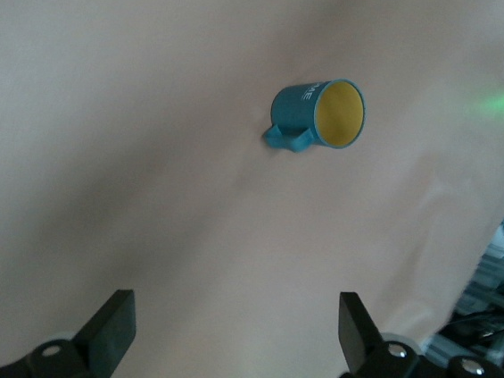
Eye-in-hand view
how long is the cup seen at 311,123
Round it. Don't use digits. Answer: twelve centimetres
Q: distance between the cup seen at 311,123 and the handle seen at 276,138? Round it. Don't use digits. Answer: six centimetres
